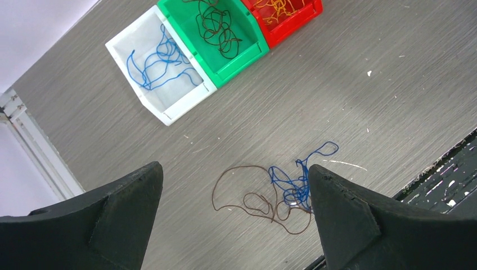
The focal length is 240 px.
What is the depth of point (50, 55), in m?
0.55
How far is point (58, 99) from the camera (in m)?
0.54
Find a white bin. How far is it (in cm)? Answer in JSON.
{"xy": [169, 100], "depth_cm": 49.7}
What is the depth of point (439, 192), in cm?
41.8
